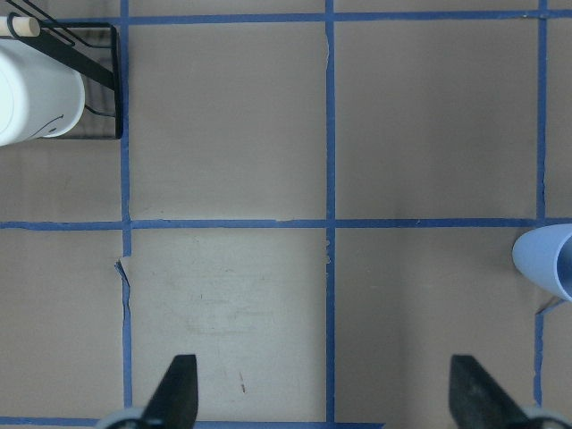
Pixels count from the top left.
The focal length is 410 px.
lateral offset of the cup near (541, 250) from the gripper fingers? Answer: right 23.4 cm
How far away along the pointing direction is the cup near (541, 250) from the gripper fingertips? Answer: ~25.0 cm
